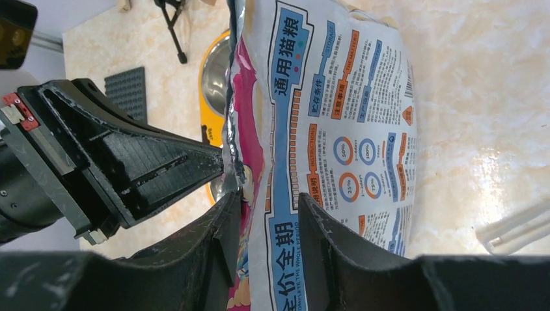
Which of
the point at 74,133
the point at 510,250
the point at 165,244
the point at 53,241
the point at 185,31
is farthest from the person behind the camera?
the point at 53,241

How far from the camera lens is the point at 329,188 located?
21.6cm

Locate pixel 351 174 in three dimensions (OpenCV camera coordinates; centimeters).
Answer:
(6.5, 1.6, 23.8)

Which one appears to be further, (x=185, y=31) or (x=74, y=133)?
(x=185, y=31)

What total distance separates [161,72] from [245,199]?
546 millimetres

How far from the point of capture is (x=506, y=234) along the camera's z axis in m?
0.338

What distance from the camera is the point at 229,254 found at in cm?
10.3

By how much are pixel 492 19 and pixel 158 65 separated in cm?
57.5

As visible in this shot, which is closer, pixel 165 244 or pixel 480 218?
pixel 165 244

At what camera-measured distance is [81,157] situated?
0.164 metres

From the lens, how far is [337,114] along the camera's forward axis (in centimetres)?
23.1

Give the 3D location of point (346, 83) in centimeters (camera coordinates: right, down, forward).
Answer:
(6.0, -6.0, 23.5)

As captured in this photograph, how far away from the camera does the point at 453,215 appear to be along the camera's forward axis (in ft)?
1.201

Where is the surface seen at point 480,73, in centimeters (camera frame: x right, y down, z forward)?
(25.8, -10.3, 35.1)

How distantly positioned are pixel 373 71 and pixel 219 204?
0.671 feet

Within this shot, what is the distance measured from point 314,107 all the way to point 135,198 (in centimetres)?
14.1

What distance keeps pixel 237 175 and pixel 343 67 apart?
0.467 ft

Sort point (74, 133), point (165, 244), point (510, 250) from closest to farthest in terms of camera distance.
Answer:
1. point (165, 244)
2. point (74, 133)
3. point (510, 250)

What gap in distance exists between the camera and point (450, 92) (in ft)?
1.197

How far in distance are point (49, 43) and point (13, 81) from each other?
792 millimetres

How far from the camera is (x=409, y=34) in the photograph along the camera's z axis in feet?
1.262

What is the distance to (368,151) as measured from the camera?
261 mm
